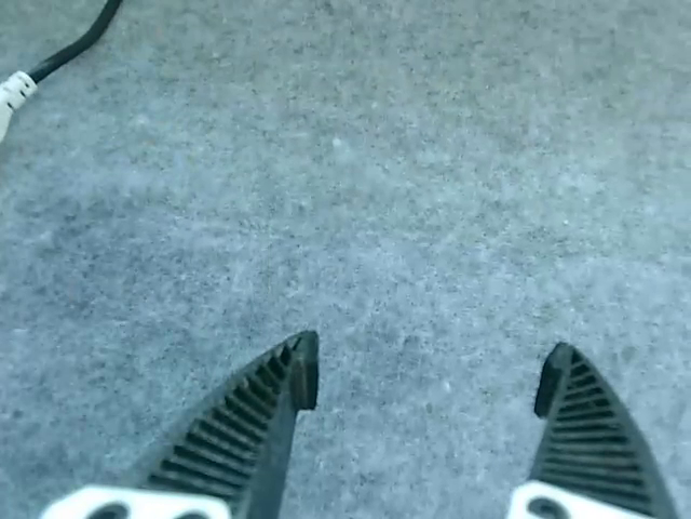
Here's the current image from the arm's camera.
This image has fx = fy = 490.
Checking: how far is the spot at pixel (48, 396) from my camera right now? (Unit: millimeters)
approx. 161 mm

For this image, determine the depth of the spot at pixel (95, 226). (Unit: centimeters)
approx. 18.9 cm

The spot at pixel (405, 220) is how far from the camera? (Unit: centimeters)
approx. 19.4 cm

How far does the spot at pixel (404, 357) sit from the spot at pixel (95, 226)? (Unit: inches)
approx. 5.1 in

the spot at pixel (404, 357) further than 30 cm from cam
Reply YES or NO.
NO

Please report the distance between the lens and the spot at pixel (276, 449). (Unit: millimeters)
approx. 94 mm

